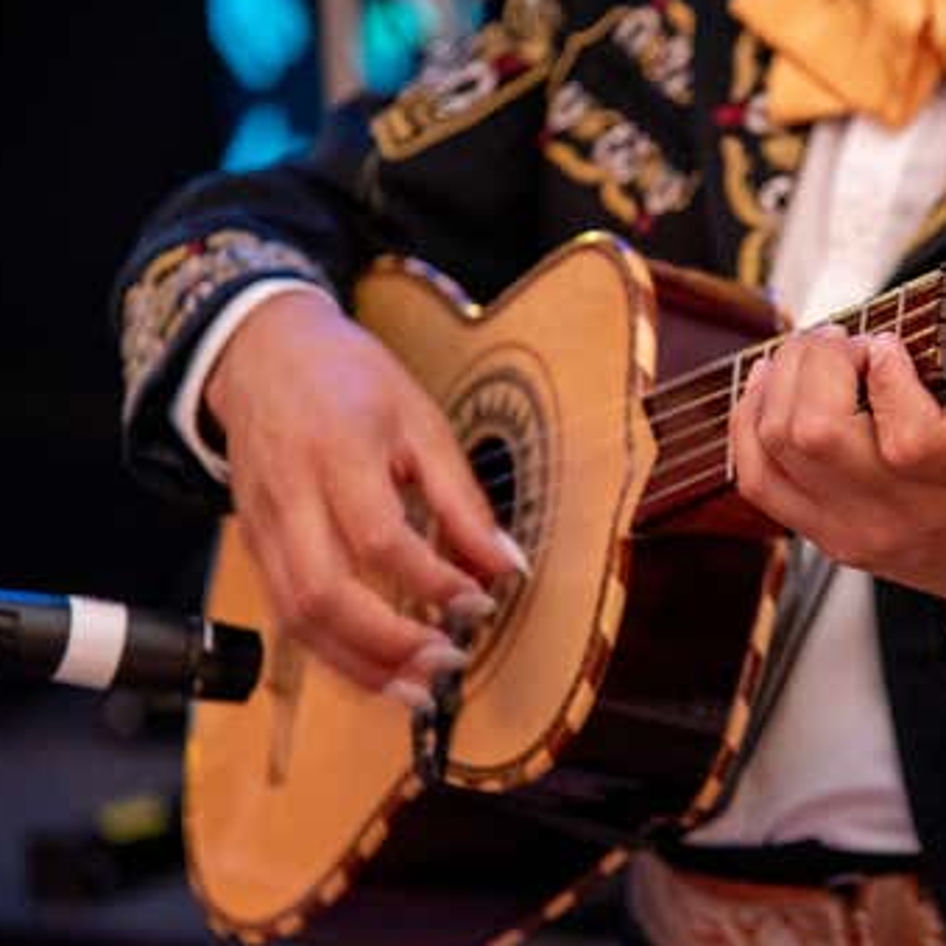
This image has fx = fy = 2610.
Question: The white dress shirt at pixel [841, 654] and the vihuela guitar at pixel [696, 559]: distance?
Answer: about 0.10 meters

Question: i need the depth for the white dress shirt at pixel [841, 654]
Answer: about 1.29 meters

